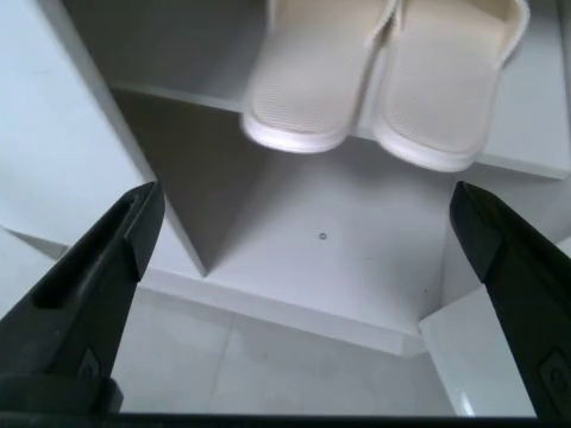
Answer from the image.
Prompt: Compute the depth of the spot at pixel [301, 369] in camera coordinates.
Response: Roughly 568 mm.

Prompt: distance from camera to the spot at pixel [366, 381]?
Response: 561 mm, roughly.

Prompt: delta depth the spot at pixel [393, 218] vs the spot at pixel [435, 51]?
Response: 198 mm more distance.

Prompt: I'm wondering how far the spot at pixel [366, 381] is from the spot at pixel [435, 51].
Response: The distance is about 456 mm.

Prompt: Is the spot at pixel [437, 218] more distant from the camera than 300 mm?
Response: yes

Prompt: Can you tell how far the spot at pixel [99, 363] is from the camera?
Response: Close to 84 mm.

